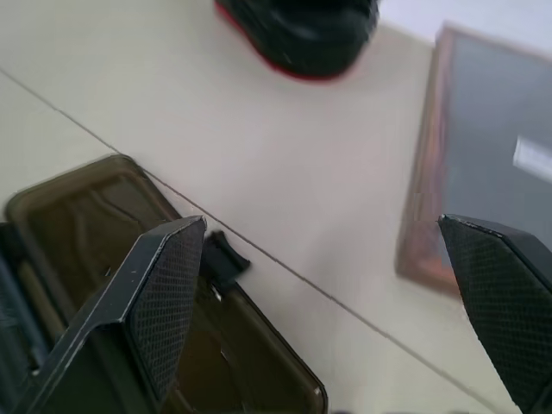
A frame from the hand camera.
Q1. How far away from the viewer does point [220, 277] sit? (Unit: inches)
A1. 7.5 in

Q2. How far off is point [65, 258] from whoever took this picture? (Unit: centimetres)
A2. 18.6 cm

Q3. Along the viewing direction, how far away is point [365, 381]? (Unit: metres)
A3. 0.172 m

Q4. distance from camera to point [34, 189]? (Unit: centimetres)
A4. 21.0 cm

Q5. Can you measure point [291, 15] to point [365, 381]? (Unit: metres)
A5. 0.297 m

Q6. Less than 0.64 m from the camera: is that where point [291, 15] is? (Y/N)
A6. Y

